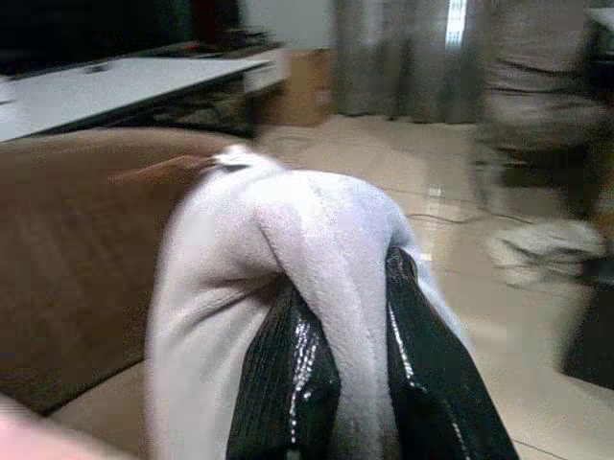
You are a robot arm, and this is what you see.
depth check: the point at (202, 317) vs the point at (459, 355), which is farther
The point at (202, 317).

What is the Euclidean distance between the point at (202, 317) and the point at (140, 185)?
0.535 m.

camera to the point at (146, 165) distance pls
0.586 m.

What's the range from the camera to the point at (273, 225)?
0.074 m.

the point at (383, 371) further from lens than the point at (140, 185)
No.

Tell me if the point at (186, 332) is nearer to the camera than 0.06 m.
No.

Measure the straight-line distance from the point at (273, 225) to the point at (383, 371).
0.032 m.

